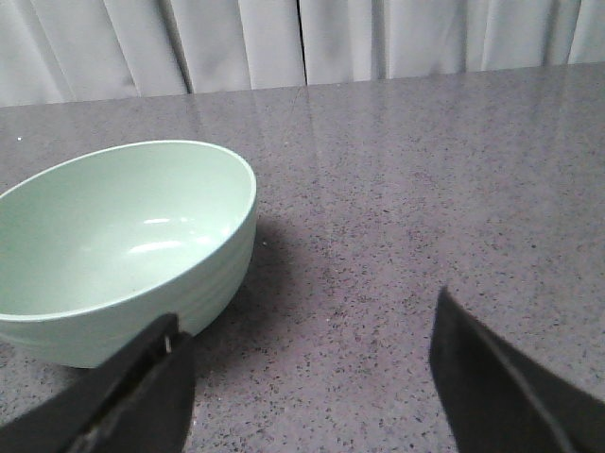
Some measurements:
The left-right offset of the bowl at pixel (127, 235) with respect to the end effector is 15.4 centimetres left.
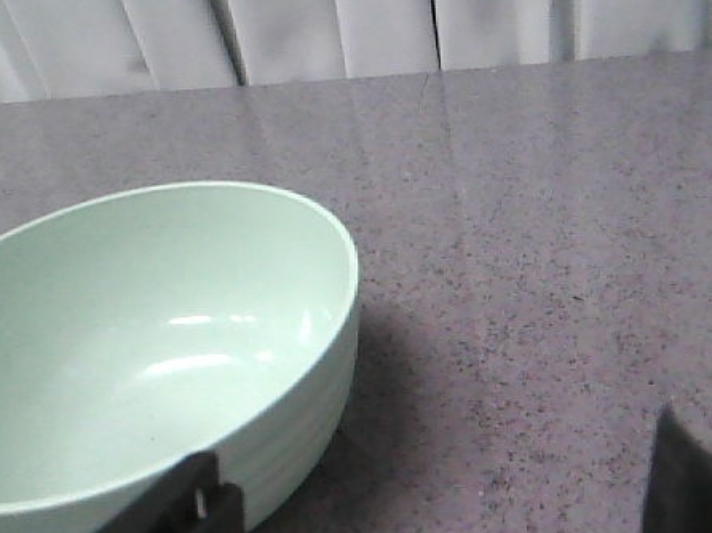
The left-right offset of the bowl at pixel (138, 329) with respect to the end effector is 15.1 centimetres left.
